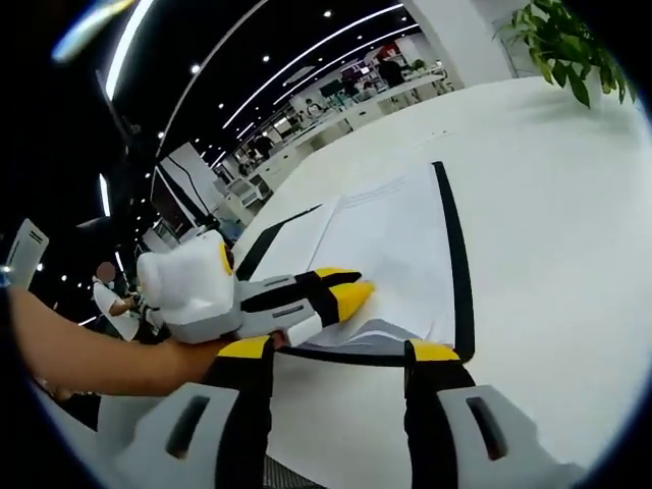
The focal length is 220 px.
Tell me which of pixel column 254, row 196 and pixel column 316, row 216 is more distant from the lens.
That would be pixel column 254, row 196.
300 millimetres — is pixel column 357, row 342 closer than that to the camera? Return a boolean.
true
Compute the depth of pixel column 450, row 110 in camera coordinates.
The camera is 493 millimetres from pixel column 450, row 110.
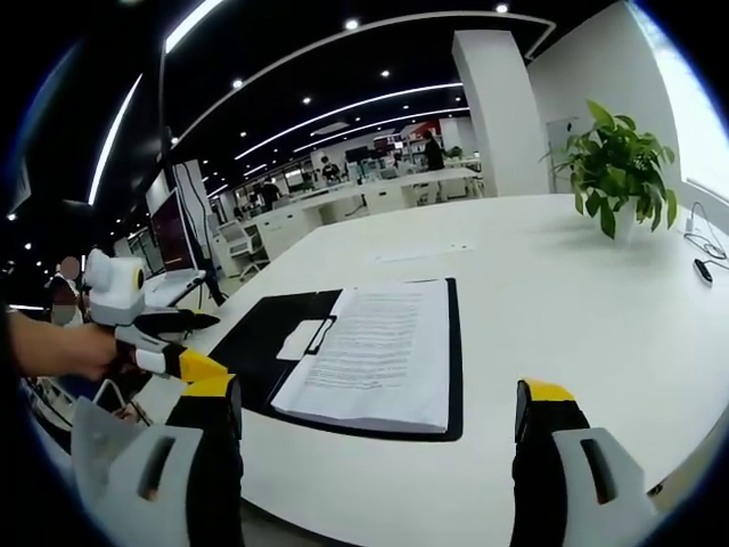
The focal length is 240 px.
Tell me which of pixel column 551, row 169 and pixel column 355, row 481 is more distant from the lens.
That would be pixel column 551, row 169.
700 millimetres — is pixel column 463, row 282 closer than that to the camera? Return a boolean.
true
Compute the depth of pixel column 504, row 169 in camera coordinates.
The camera is 2190 millimetres from pixel column 504, row 169.
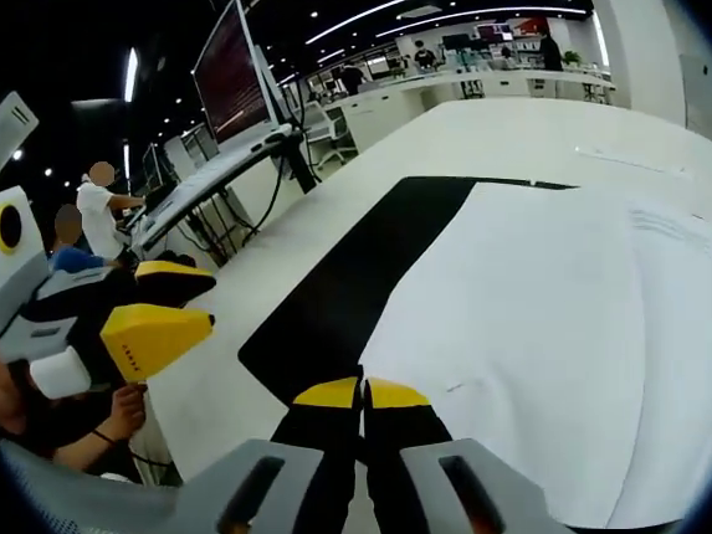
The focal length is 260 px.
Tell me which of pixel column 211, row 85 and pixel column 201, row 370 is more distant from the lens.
That would be pixel column 211, row 85.
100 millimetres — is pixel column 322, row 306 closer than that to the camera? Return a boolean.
false
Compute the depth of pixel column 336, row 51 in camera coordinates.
The camera is 4249 millimetres from pixel column 336, row 51.
